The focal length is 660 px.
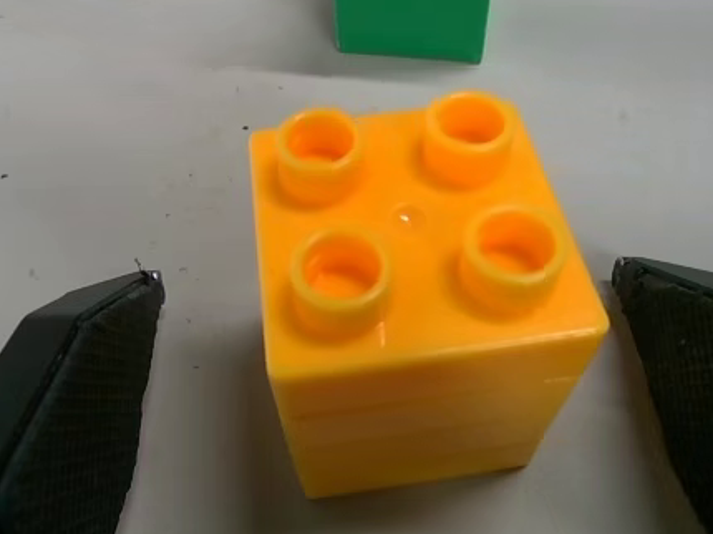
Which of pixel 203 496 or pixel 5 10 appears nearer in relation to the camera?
pixel 203 496

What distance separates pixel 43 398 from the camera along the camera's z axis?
6.3 cm

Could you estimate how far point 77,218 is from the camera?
10.9 centimetres

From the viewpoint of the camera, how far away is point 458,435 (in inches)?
2.96

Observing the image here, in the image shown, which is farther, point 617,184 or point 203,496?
point 617,184

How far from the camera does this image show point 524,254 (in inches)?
2.70

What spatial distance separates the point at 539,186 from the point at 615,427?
0.115 ft

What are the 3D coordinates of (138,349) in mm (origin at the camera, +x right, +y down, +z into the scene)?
(-30, 11, 89)

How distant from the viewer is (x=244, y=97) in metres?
0.13

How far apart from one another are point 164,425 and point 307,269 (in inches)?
1.50

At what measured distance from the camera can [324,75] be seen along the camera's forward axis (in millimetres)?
131

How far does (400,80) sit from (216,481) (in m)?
0.08

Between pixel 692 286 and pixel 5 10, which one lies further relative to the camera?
pixel 5 10

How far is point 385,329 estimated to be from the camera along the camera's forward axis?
0.212 feet

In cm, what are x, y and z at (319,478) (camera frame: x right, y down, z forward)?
(-0.4, 2.5, 7.9)

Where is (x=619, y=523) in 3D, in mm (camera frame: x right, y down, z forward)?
(31, 31, 79)

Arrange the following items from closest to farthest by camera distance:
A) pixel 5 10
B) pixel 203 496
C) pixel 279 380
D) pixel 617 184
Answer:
pixel 279 380
pixel 203 496
pixel 617 184
pixel 5 10

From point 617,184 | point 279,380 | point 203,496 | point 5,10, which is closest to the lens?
point 279,380

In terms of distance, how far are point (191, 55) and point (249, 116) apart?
0.02 meters

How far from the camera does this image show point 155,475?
0.277 feet

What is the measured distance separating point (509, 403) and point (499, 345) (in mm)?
11

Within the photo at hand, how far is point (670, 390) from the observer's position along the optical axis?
0.09 m

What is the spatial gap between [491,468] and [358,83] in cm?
7.8
